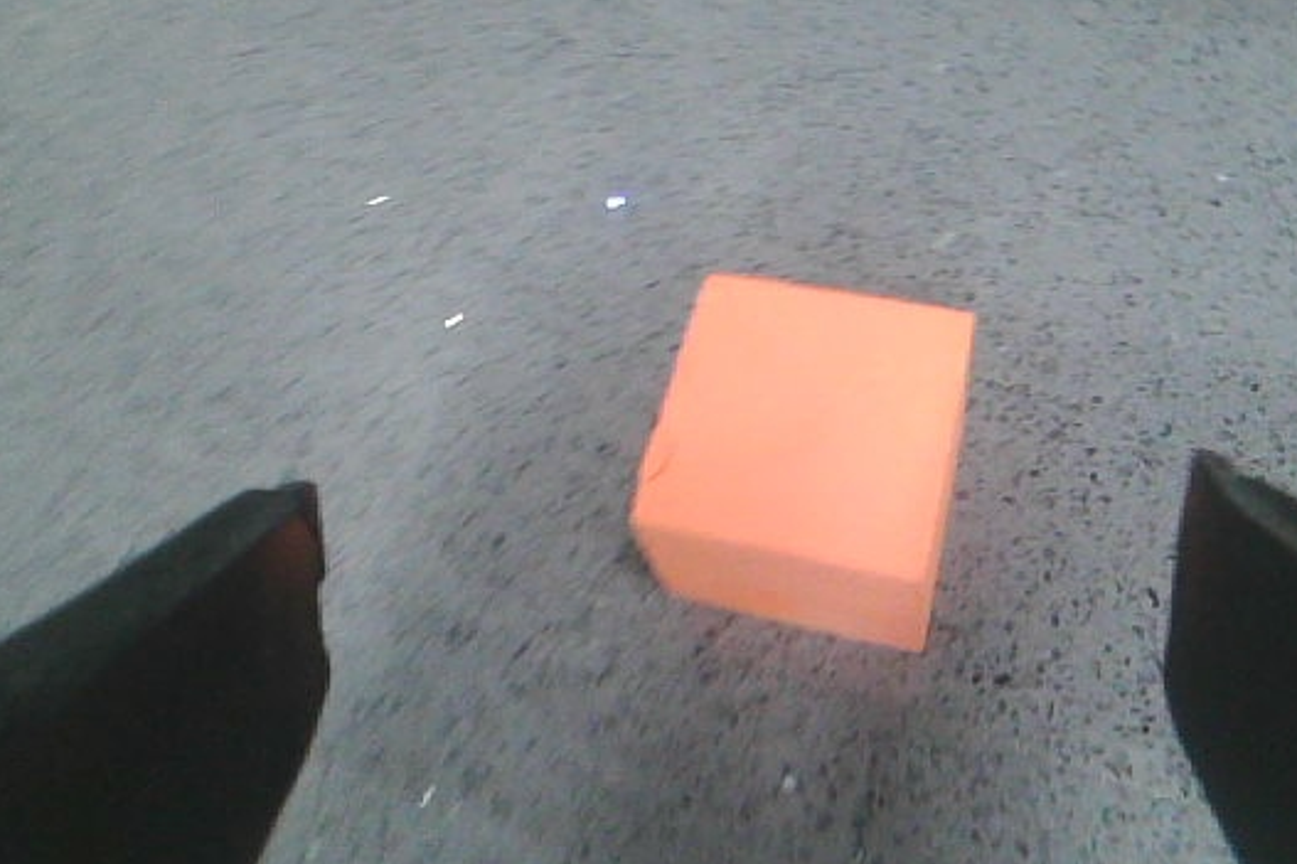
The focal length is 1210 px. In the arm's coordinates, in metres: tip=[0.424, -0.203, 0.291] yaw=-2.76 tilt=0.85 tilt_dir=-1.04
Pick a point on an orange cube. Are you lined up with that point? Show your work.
Orange cube: at (801, 456)
Spot straight below the gripper: (838, 798)
Error right in the picture ≈ -0.003 m
Error up in the picture ≈ 0.059 m
Picture right, in the arm's axes = (cos(yaw), sin(yaw)) = (cos(-2.76), sin(-2.76)) = (-0.928, -0.372)
Picture up, in the arm's axes = (-sin(yaw), cos(yaw)) = (0.372, -0.928)
Move = error right × picture right + error up × picture up = -0.003 × (-0.928, -0.372) + 0.059 × (0.372, -0.928) = (0.025, -0.054) m
Target = tip + move = (0.424, -0.203) + (0.025, -0.054) = (0.449, -0.257) m
Distance to move = √(0.025² + (-0.054)²) = 0.060 m
Lined up (within 0.02 m)? 0.060 ≥ 0.02, so no
